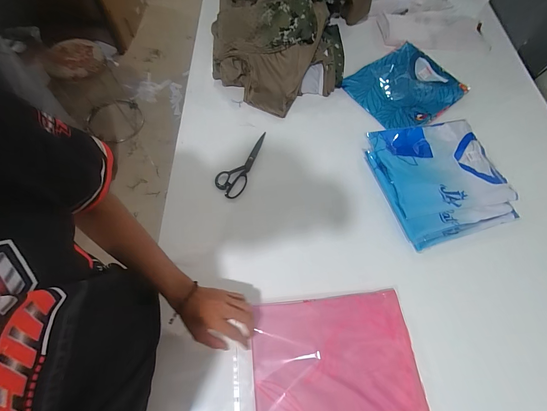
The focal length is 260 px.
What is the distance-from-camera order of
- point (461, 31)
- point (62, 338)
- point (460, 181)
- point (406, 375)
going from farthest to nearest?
1. point (461, 31)
2. point (460, 181)
3. point (406, 375)
4. point (62, 338)

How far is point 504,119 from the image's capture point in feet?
2.777

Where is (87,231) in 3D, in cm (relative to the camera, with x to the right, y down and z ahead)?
(-29.7, 4.1, 41.3)

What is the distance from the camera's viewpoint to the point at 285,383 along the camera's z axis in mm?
492

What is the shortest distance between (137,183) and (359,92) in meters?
1.304

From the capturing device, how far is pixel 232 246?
0.620 metres

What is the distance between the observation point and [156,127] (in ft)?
5.697

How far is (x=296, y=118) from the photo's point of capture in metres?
0.767

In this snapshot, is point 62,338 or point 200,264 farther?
point 200,264

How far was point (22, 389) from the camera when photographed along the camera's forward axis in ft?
0.615

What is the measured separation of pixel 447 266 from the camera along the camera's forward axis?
0.637 m

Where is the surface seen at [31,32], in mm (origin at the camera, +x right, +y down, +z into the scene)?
(-1457, -1039, 1560)

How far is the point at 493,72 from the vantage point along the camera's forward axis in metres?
0.896

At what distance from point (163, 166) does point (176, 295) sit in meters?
1.335

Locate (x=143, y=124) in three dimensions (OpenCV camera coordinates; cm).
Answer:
(-87.0, -54.2, 173.5)

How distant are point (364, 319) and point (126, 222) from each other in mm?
490

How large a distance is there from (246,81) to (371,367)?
783mm

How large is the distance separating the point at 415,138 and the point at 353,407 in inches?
26.38

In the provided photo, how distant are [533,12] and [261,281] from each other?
1264mm

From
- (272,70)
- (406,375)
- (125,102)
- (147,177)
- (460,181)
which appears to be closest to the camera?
(406,375)

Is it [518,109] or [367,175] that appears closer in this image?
[367,175]

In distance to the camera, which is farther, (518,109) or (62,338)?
(518,109)

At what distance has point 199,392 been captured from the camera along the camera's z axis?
1.595ft
